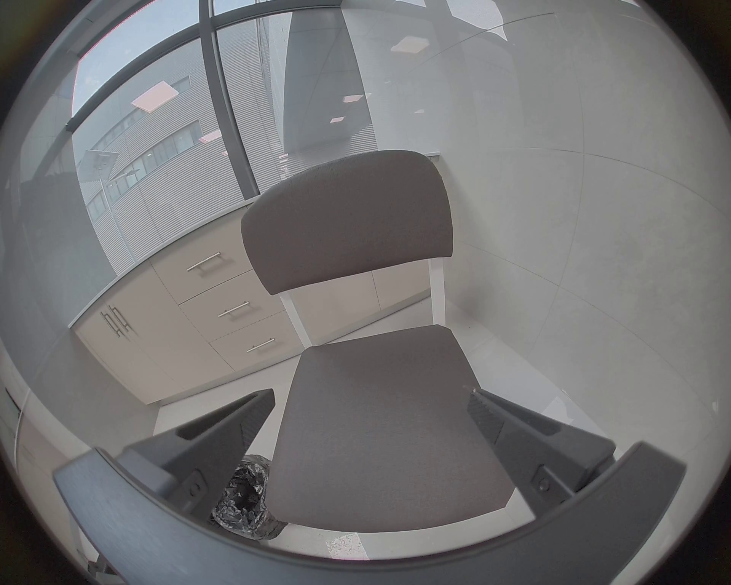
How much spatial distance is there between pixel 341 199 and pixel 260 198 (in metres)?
0.151

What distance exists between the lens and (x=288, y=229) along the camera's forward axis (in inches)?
12.81

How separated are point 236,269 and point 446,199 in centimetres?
71.8

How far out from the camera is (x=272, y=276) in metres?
0.370

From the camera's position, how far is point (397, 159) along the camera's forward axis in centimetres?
27.8

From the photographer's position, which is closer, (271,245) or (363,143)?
(271,245)

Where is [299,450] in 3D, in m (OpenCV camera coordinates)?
(-0.109, 0.261, 0.261)

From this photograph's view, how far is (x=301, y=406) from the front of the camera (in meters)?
0.337

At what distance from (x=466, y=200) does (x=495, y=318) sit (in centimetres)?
53.6

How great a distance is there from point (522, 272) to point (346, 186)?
67.6 centimetres

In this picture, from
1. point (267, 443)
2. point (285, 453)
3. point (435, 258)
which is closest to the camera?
point (285, 453)

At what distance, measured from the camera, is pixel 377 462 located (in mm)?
229

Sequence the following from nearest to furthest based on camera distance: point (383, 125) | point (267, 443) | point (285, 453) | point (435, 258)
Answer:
point (285, 453), point (435, 258), point (267, 443), point (383, 125)

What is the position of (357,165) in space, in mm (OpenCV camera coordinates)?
(-13, -202, 284)

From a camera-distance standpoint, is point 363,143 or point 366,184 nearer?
point 366,184

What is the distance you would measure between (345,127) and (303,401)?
1.352m

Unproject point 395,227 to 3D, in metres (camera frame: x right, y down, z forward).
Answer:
(0.052, -0.110, 0.326)

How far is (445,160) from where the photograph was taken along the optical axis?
70.0 centimetres

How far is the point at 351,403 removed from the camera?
0.325 metres

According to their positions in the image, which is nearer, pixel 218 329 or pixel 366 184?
pixel 366 184

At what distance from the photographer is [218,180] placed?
801 millimetres

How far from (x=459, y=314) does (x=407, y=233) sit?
0.849m

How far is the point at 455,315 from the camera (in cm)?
102.6
